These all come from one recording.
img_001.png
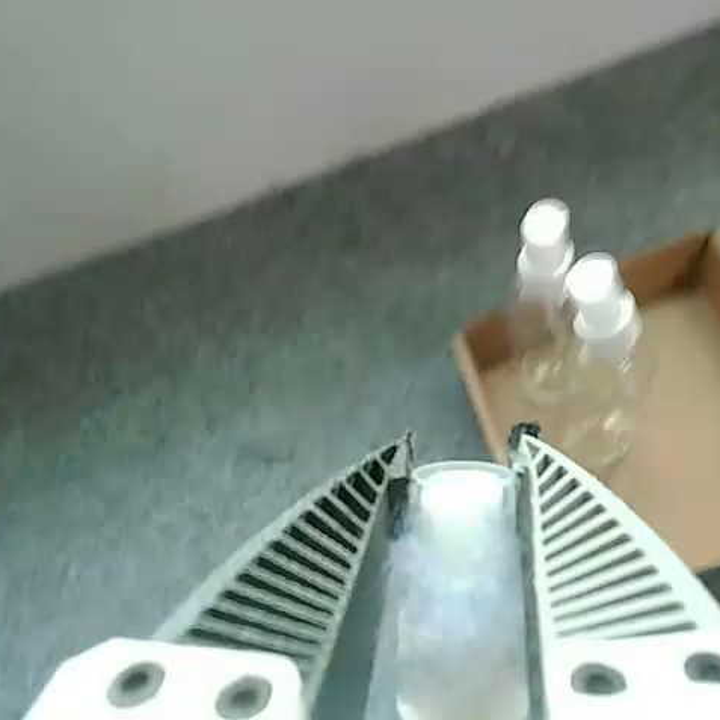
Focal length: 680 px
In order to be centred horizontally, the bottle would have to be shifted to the left.
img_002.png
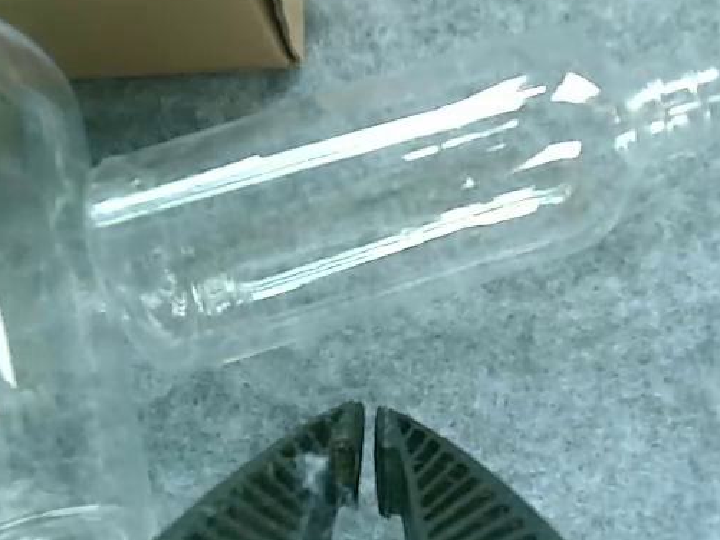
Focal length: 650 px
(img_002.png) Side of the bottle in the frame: left.
